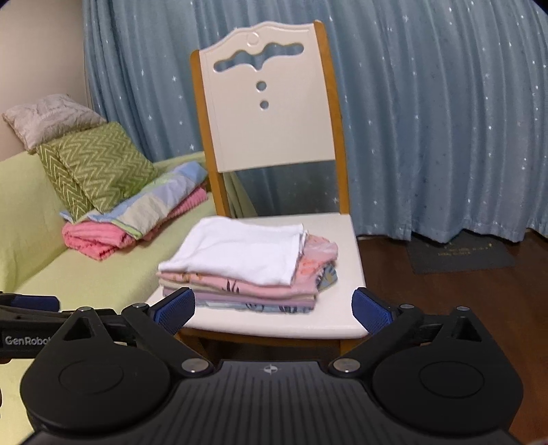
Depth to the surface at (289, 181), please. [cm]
113.0 cm
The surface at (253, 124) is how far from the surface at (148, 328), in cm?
62.9 cm
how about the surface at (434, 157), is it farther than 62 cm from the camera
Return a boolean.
true
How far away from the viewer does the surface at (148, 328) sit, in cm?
7.2 cm
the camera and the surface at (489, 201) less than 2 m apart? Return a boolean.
true
